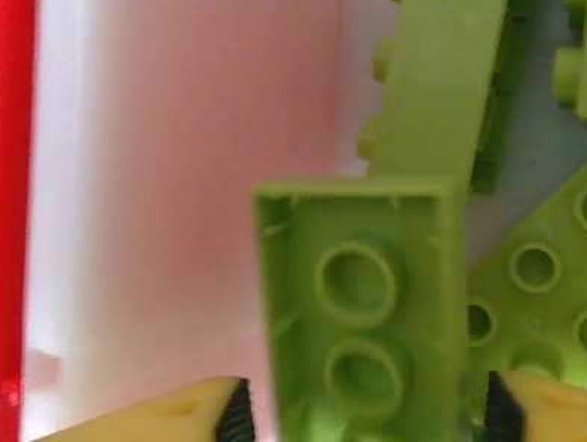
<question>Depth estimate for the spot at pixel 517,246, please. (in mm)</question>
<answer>The camera is 107 mm from the spot at pixel 517,246.</answer>
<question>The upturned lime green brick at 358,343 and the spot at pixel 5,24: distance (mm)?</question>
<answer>roughly 70 mm</answer>
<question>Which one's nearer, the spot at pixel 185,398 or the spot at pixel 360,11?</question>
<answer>The spot at pixel 185,398 is nearer.</answer>
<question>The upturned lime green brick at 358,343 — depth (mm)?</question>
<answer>Maybe 90 mm.</answer>
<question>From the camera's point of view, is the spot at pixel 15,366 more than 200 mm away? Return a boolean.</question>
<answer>false</answer>
